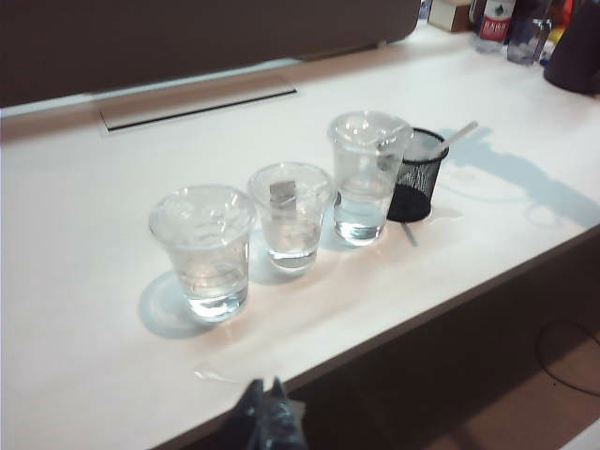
What distance separates the cup near (204, 247) from the spot at (540, 332)? Reply in plain English.
Straight-line distance, the cup near (204, 247) to the spot at (540, 332): 1.341 metres.

From where this photo was taken, how far away is the cup near (204, 247)? Answer in a sentence.
The camera sees the cup near (204, 247) at a depth of 0.363 metres.

Report the depth value at the spot at (36, 157). Answer in a sentence.
The camera sees the spot at (36, 157) at a depth of 0.671 metres.

Find the depth of the spot at (540, 332). Answer in a sentence.
The scene depth at the spot at (540, 332) is 1.366 metres.

Where along the depth axis is the spot at (459, 42), counting from the camera? Answer in a sentence.
In this image, the depth of the spot at (459, 42) is roughly 1.142 metres.

does the spot at (443, 185) sit further than 0.5 metres away from the lens
Write 1 for yes and 0 for no.
1

So how far is the spot at (283, 197) from the spot at (36, 157)? Answer in a sentence.
The distance separating the spot at (283, 197) and the spot at (36, 157) is roughly 0.466 metres.

